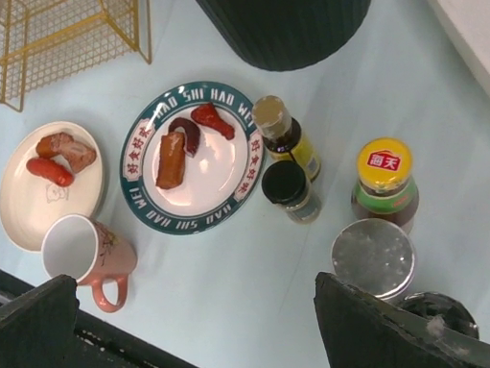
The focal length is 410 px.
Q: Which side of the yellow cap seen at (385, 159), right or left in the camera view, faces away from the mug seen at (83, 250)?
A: right
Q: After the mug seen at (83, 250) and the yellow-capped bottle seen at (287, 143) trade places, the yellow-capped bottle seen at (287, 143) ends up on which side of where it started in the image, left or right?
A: left
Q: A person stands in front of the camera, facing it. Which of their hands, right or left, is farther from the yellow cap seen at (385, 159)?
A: right
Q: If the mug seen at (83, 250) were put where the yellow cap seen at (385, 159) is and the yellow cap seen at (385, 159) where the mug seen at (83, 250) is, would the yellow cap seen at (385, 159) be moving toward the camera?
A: no
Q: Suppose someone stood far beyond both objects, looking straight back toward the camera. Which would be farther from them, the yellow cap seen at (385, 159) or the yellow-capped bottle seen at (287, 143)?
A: the yellow cap
